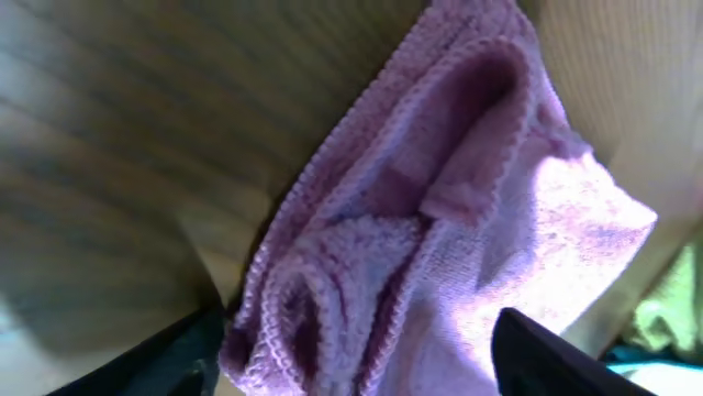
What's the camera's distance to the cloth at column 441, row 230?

Approximately 8.4 cm

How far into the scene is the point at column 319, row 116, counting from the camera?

Approximately 8.3 cm

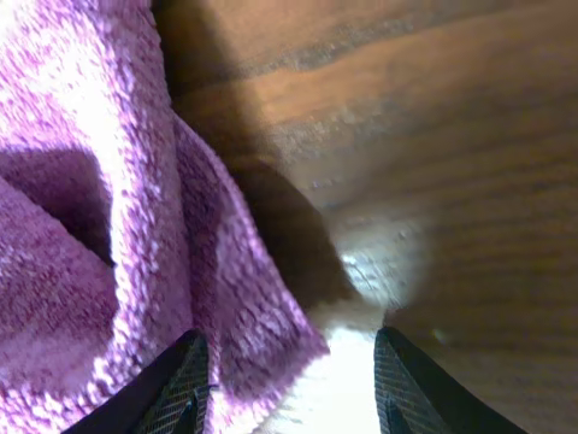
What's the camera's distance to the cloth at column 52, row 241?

Approximately 11.1 cm

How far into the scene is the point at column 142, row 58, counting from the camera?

Approximately 10.2 cm

